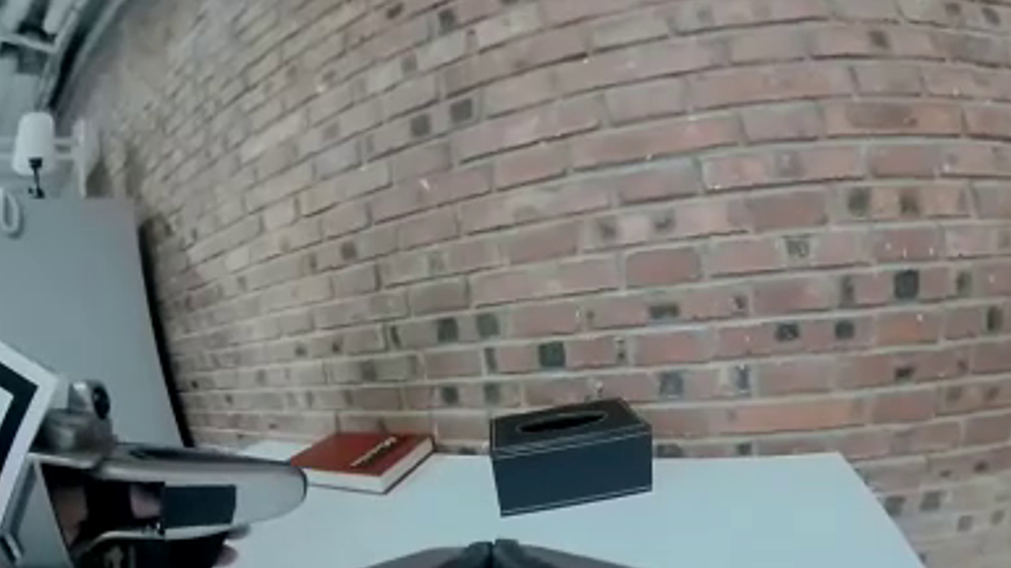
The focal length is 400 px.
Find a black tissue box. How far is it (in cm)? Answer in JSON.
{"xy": [572, 454], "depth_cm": 46.3}
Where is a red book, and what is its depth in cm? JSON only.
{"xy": [362, 454], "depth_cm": 66.7}
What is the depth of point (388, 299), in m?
0.693
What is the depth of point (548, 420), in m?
0.533
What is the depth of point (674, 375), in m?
0.546
